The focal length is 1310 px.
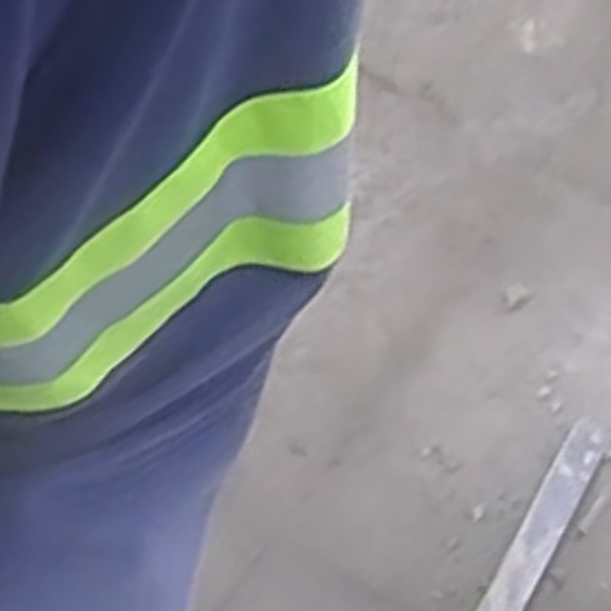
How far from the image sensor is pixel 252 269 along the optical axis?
0.326m

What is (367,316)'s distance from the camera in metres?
1.565

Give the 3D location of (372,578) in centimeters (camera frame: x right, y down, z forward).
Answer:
(7.3, 30.1, 143.4)

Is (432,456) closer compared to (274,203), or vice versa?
(274,203)

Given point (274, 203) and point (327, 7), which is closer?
point (327, 7)

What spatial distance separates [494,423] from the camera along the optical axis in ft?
5.051

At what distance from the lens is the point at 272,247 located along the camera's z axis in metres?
0.315

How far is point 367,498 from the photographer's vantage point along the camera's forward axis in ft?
4.854

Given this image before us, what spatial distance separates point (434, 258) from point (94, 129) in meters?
1.400

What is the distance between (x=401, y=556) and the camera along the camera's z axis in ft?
4.769

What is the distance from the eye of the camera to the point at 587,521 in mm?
1494

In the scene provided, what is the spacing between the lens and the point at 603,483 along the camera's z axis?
1517mm

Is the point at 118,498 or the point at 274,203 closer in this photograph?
the point at 274,203

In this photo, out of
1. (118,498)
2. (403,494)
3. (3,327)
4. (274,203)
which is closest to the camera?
(3,327)

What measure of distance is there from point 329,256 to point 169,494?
0.085m

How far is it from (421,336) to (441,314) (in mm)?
42

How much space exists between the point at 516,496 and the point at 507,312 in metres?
0.238

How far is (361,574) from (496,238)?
1.541ft

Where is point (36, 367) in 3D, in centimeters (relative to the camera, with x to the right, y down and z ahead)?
(-6.0, 1.4, 29.1)

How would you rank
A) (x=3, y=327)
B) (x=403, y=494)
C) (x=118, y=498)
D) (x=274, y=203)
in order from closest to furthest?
1. (x=3, y=327)
2. (x=274, y=203)
3. (x=118, y=498)
4. (x=403, y=494)

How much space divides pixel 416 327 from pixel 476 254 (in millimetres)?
133

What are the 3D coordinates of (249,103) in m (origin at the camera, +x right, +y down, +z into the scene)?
(-0.012, -0.044, 0.286)

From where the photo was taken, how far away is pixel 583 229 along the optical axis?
1669 mm
